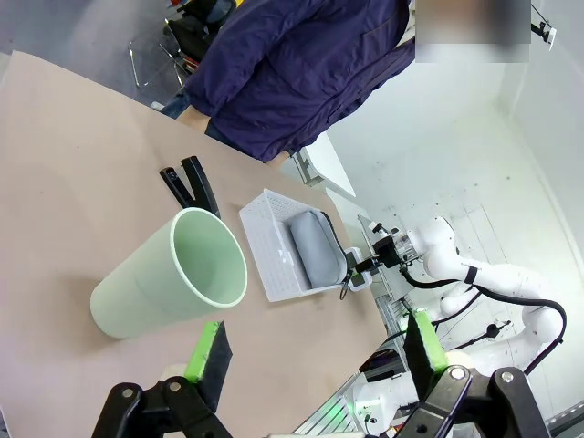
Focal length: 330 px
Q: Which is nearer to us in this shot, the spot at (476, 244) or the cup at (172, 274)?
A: The cup at (172, 274).
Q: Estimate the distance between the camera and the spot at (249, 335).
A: Approximately 52.5 centimetres.
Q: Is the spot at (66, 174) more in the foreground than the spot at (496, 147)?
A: Yes.
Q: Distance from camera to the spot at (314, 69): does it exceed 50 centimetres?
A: Yes.
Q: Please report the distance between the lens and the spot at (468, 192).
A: Approximately 284.5 centimetres.
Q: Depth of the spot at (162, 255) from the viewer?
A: Approximately 23.0 centimetres.
